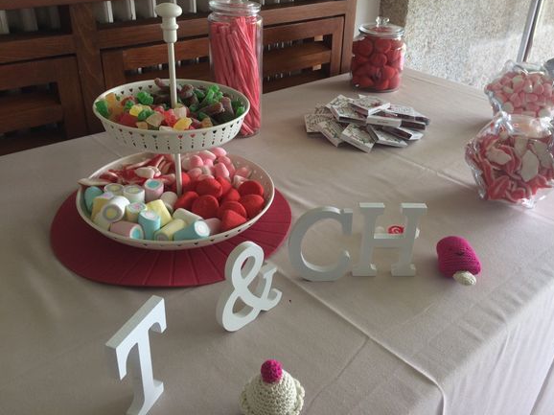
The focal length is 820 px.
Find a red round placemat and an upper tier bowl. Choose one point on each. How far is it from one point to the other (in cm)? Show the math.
Red round placemat: at (156, 263), depth ≈ 122.8 cm
Upper tier bowl: at (174, 135), depth ≈ 120.3 cm
Offset across the image ≈ 19.1 cm
Depth offset = 122.8 - 120.3 = 2.5 cm
Distance = √(offset across the image² + depth offset²) = √(19.1² + 2.5²) = 19.3 cm
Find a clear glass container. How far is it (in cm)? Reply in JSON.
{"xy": [237, 52], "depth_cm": 159.0}
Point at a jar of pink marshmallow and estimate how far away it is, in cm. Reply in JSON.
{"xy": [523, 157], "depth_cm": 138.0}
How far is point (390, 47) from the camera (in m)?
1.895
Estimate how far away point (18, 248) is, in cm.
125.7
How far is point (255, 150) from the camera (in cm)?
159.8
